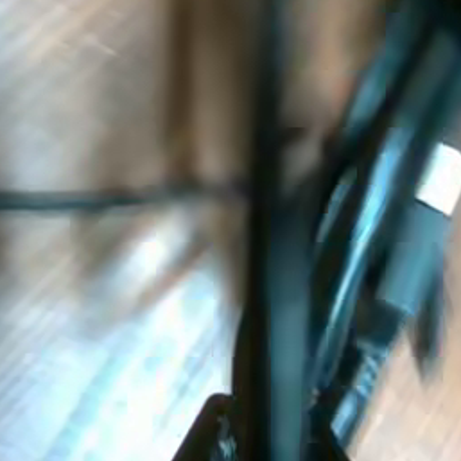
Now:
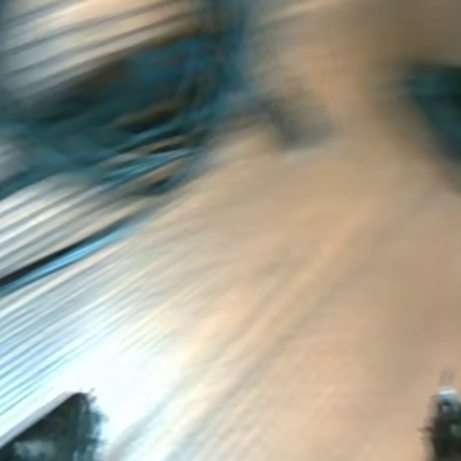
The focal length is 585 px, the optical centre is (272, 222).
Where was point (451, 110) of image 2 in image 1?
out of view
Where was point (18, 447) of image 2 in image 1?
on the gripper
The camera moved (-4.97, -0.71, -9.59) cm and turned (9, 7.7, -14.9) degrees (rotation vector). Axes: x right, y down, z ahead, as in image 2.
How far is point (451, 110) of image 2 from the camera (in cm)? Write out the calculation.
In image 1: out of view, so can't triangulate
Estimated depth: about 27.9 cm
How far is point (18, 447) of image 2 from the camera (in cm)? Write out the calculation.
In image 1: it moves with the camera, so can't triangulate
Estimated depth: about 7.2 cm
